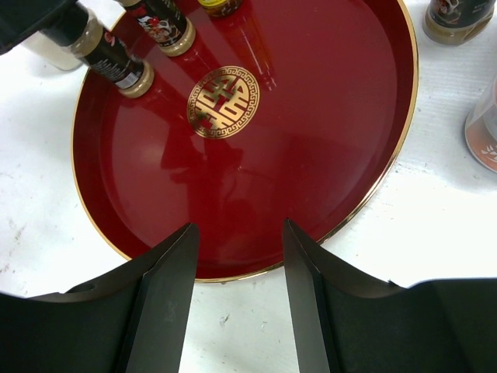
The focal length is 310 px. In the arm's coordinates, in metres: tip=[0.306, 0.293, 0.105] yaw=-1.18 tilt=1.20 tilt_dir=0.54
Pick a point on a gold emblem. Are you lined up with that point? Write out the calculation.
Gold emblem: pixel (223, 101)
Going straight down, the gripper lands at: (283, 246)
Gap right in the image ≈ -0.047 m
Gap up in the image ≈ 0.128 m
Image right, in the arm's axes = (cos(yaw), sin(yaw)) = (cos(-1.18), sin(-1.18)) = (0.381, -0.925)
Image up, in the arm's axes = (-sin(yaw), cos(yaw)) = (0.925, 0.381)
Move = gap right × image right + gap up × image up = -0.047 × (0.381, -0.925) + 0.128 × (0.925, 0.381) = (0.100, 0.092) m
Goal = tip + move = (0.306, 0.293) + (0.100, 0.092) = (0.406, 0.385) m
Length of the move = √(0.100² + 0.092²) = 0.136 m
Lined up (within 0.02 m)? 0.136 ≥ 0.02, so no
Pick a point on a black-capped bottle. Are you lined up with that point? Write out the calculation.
Black-capped bottle: pixel (76, 30)
Going straight down, the gripper lands at: (283, 246)
Gap right in the image ≈ -0.129 m
Gap up in the image ≈ 0.158 m
Image right, in the arm's axes = (cos(yaw), sin(yaw)) = (cos(-1.18), sin(-1.18)) = (0.381, -0.925)
Image up, in the arm's axes = (-sin(yaw), cos(yaw)) = (0.925, 0.381)
Move = gap right × image right + gap up × image up = -0.129 × (0.381, -0.925) + 0.158 × (0.925, 0.381) = (0.097, 0.180) m
Goal = tip + move = (0.306, 0.293) + (0.097, 0.180) = (0.403, 0.473) m
Length of the move = √(0.097² + 0.180²) = 0.204 m
Lined up (within 0.02 m)? 0.204 ≥ 0.02, so no
